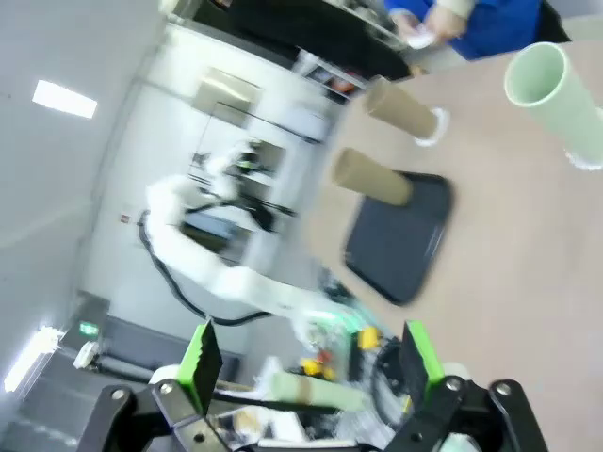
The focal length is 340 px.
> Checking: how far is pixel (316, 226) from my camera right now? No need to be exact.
approx. 1.2 metres
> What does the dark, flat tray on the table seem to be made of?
It seems to be made of plastic.
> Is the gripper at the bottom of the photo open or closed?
The gripper is open.
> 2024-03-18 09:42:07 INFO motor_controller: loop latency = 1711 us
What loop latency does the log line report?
The log line reports a loop latency of 1711 us.
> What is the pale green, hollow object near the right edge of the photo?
It is a cup.
